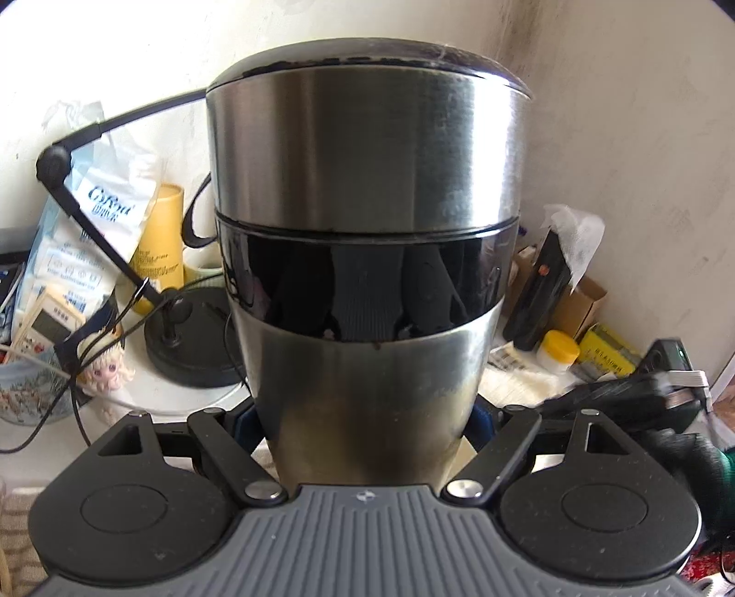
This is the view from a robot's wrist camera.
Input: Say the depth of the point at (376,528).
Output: 0.050 m
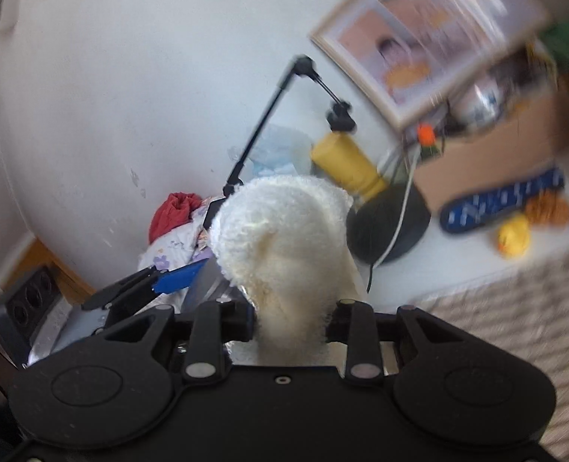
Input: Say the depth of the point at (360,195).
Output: 0.518 m
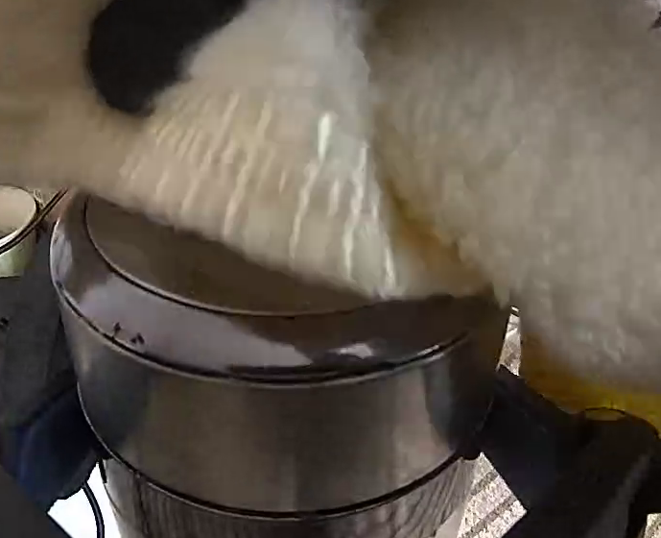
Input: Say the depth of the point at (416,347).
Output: 0.088 m
